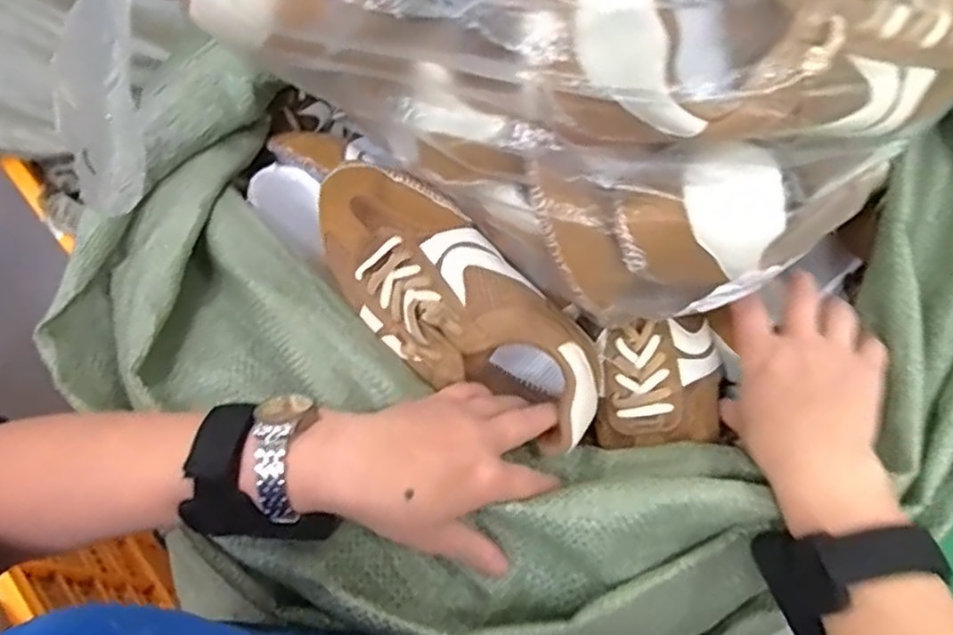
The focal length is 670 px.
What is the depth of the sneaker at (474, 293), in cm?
43.2
